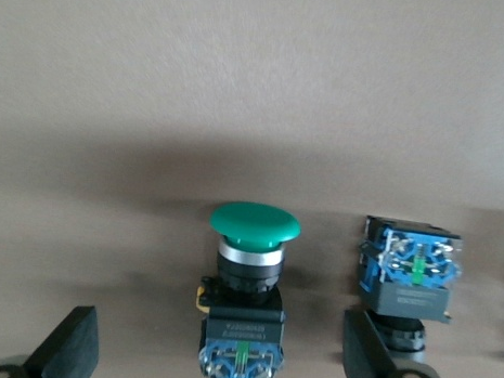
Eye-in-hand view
Distance from the fingertips to the green-capped button: 4 cm.
